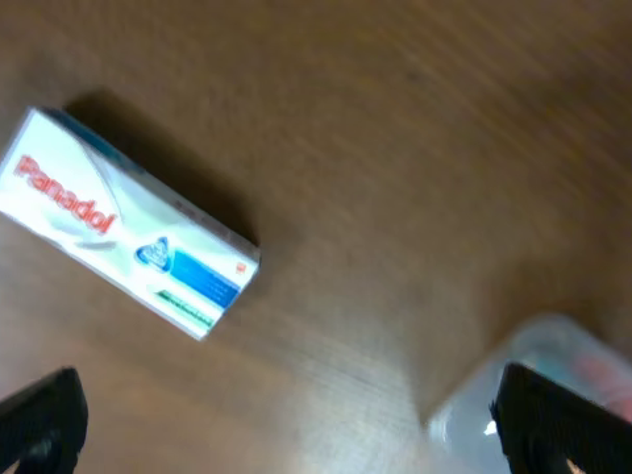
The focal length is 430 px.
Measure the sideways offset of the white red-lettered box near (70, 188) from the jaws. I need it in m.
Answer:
left: 0.099 metres
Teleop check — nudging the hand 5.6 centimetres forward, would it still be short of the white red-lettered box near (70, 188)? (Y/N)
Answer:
Y
